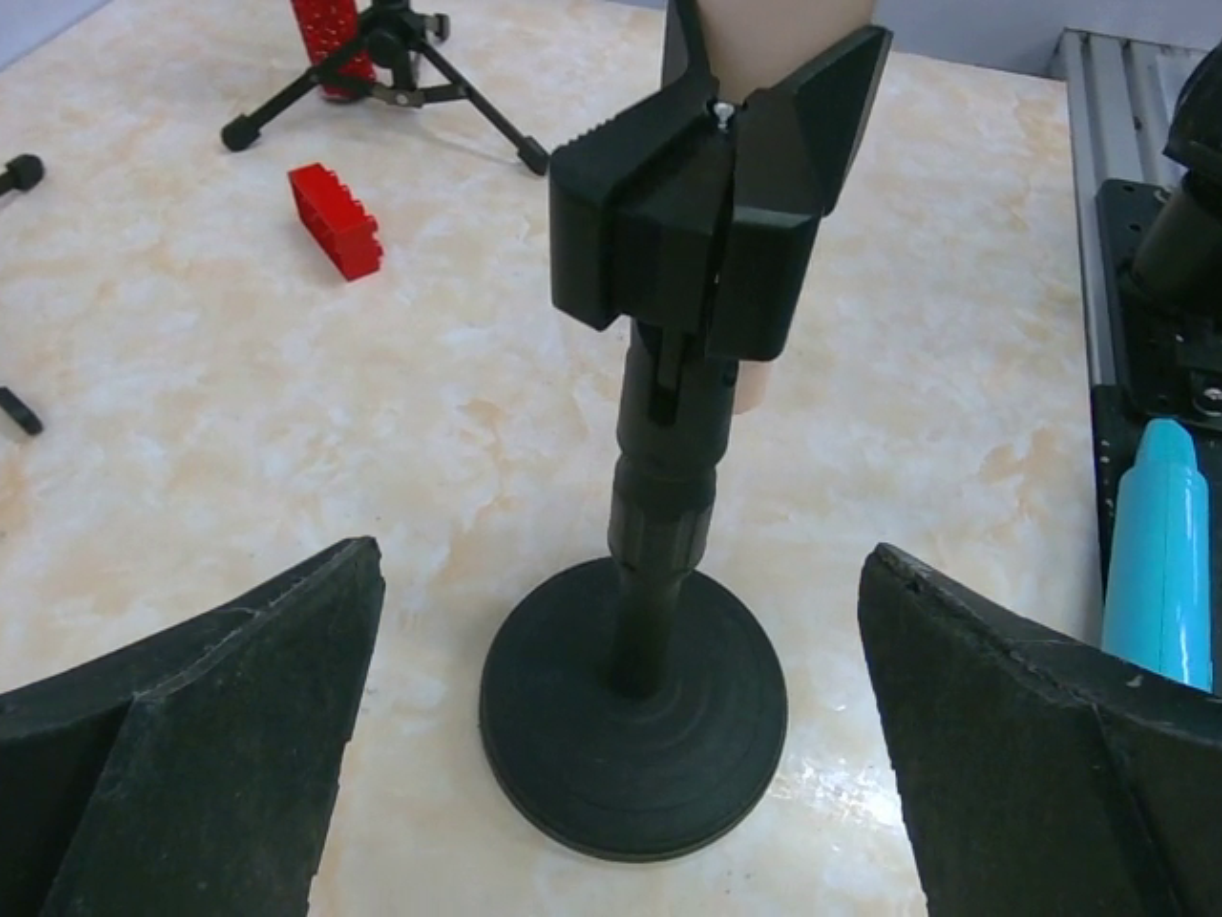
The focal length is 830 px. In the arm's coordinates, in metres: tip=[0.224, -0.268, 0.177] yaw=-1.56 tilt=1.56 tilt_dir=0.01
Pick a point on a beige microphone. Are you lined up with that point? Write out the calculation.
Beige microphone: pixel (768, 37)
Spot straight below the gripper: (614, 820)
Error right in the picture ≈ 0.027 m
Error up in the picture ≈ 0.064 m
Picture right, in the arm's axes = (cos(yaw), sin(yaw)) = (cos(-1.56), sin(-1.56)) = (0.011, -1.000)
Picture up, in the arm's axes = (-sin(yaw), cos(yaw)) = (1.000, 0.011)
Move = error right × picture right + error up × picture up = 0.027 × (0.011, -1.000) + 0.064 × (1.000, 0.011) = (0.064, -0.026) m
Target = tip + move = (0.224, -0.268) + (0.064, -0.026) = (0.288, -0.294) m
Length of the move = √(0.064² + (-0.026)²) = 0.069 m
Lined up (within 0.02 m)? 0.069 ≥ 0.02, so no
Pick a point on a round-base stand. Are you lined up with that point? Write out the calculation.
Round-base stand: pixel (634, 774)
Spot straight below the gripper: (614, 820)
Error right in the picture ≈ 0.006 m
Error up in the picture ≈ 0.014 m
Picture right, in the arm's axes = (cos(yaw), sin(yaw)) = (cos(-1.56), sin(-1.56)) = (0.011, -1.000)
Picture up, in the arm's axes = (-sin(yaw), cos(yaw)) = (1.000, 0.011)
Move = error right × picture right + error up × picture up = 0.006 × (0.011, -1.000) + 0.014 × (1.000, 0.011) = (0.014, -0.006) m
Target = tip + move = (0.224, -0.268) + (0.014, -0.006) = (0.238, -0.274) m
Length of the move = √(0.014² + (-0.006)²) = 0.015 m
Lined up (within 0.02 m)? 0.015 < 0.02, so yes
